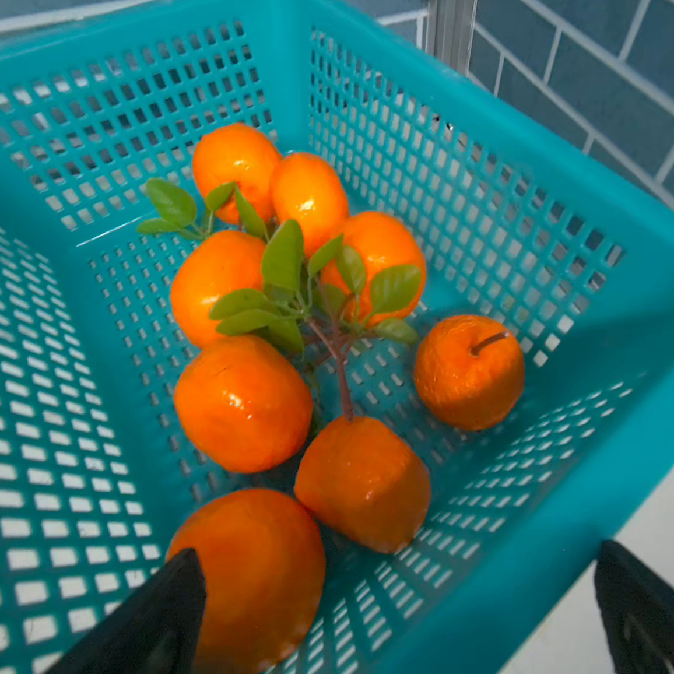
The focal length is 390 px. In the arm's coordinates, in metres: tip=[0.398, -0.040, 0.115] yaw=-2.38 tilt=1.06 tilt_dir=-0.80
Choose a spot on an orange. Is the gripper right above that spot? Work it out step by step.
Orange: at (241, 395)
Spot straight below the gripper: (390, 578)
Error right in the image ~ -0.063 m
Error up in the image ~ 0.061 m
Image right, in the arm's axes = (cos(yaw), sin(yaw)) = (cos(-2.38), sin(-2.38)) = (-0.724, -0.690)
Image up, in the arm's axes = (-sin(yaw), cos(yaw)) = (0.690, -0.724)
Move = error right * image right + error up * image up = -0.063 * (-0.724, -0.690) + 0.061 * (0.690, -0.724) = (0.088, -0.001) m
Goal = tip + move = (0.398, -0.040) + (0.088, -0.001) = (0.486, -0.041) m
Distance to move = sqrt(0.088**2 + (-0.001)**2) = 0.088 m
Lined up (within 0.02 m)? 0.088 >= 0.02, so no
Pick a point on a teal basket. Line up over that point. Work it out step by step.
Teal basket: at (19, 476)
Spot straight below the gripper: (390, 578)
Error right in the image ~ -0.137 m
Error up in the image ~ 0.029 m
Image right, in the arm's axes = (cos(yaw), sin(yaw)) = (cos(-2.38), sin(-2.38)) = (-0.724, -0.690)
Image up, in the arm's axes = (-sin(yaw), cos(yaw)) = (0.690, -0.724)
Move = error right * image right + error up * image up = -0.137 * (-0.724, -0.690) + 0.029 * (0.690, -0.724) = (0.119, 0.074) m
Goal = tip + move = (0.398, -0.040) + (0.119, 0.074) = (0.517, 0.034) m
Distance to move = sqrt(0.119**2 + 0.074**2) = 0.140 m
Lined up already (within 0.02 m)? 0.140 >= 0.02, so no
